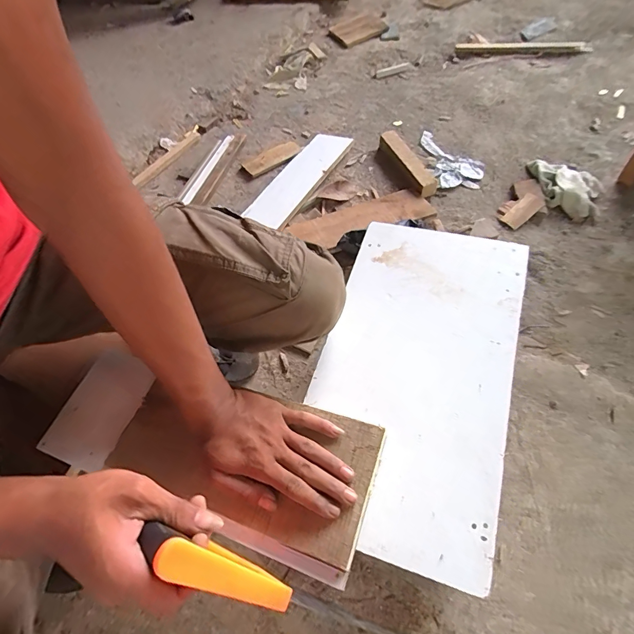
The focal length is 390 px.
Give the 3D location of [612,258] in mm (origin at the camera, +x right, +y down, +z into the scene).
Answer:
(641, -126, 855)

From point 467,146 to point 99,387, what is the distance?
3.557 ft

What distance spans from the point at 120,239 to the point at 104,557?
201 mm

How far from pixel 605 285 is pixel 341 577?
797 mm

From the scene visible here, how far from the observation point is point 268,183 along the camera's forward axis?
3.456 ft

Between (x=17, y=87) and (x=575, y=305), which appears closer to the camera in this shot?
(x=17, y=87)

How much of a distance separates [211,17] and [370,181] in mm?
1079

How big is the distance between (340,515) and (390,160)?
922 mm

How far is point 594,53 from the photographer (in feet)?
4.262

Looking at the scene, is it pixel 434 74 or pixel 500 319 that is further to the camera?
pixel 434 74

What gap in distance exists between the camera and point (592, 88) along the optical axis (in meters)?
1.170

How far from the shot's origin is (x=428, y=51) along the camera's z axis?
132.8cm

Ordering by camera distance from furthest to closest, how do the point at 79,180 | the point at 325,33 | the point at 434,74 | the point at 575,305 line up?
1. the point at 325,33
2. the point at 434,74
3. the point at 575,305
4. the point at 79,180

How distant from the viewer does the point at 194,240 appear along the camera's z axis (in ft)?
1.337

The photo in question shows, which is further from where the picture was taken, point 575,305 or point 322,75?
point 322,75

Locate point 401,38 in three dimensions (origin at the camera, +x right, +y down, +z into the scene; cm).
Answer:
(30.0, -98.8, 139.9)

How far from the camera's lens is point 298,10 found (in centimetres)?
153.5

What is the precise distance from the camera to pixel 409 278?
0.532 meters

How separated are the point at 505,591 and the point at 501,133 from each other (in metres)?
1.047

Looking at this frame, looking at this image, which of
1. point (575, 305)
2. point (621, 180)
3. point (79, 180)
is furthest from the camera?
point (621, 180)

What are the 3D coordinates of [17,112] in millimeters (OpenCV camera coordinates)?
(-146, -100, 192)

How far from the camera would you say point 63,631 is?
57.3cm

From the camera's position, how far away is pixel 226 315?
42.4 centimetres
